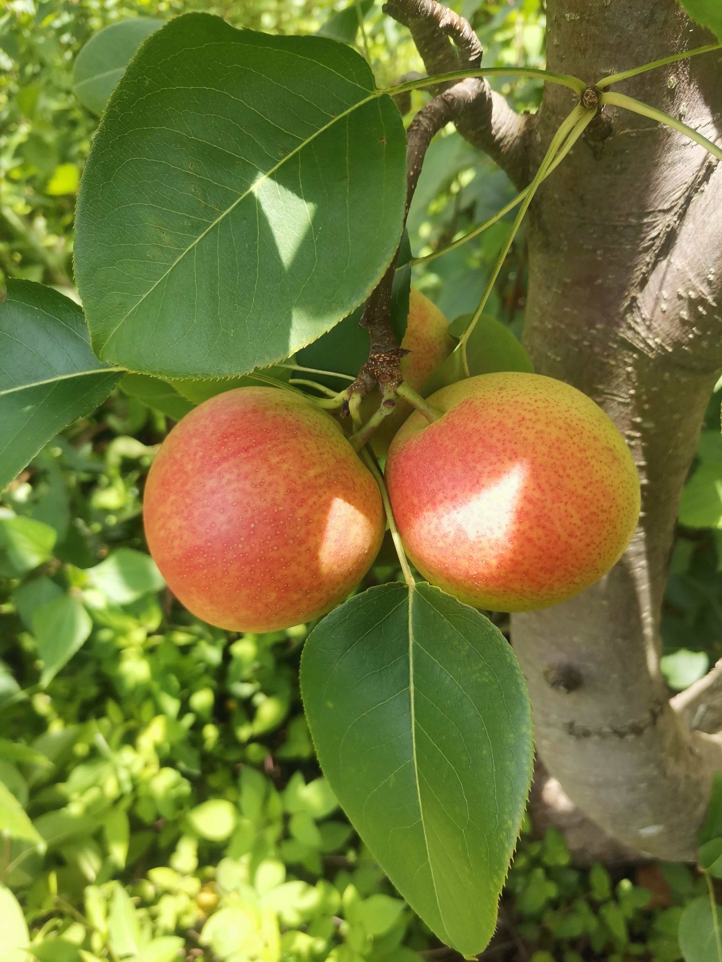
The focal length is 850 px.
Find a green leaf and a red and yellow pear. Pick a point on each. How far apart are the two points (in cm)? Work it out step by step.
Green leaf: pixel (426, 746), depth ≈ 22.1 cm
Red and yellow pear: pixel (513, 492), depth ≈ 21.1 cm
Difference across the image ≈ 6.9 cm
Depth difference = 22.1 - 21.1 = 1.0 cm
Straight-line distance = √(difference across the image² + depth difference²) = √(6.9² + 1.0²) = 7.0 cm
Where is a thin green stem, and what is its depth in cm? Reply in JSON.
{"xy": [556, 145], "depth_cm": 20.8}
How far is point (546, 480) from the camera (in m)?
0.211
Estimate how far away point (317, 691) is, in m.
0.231
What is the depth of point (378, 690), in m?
0.229
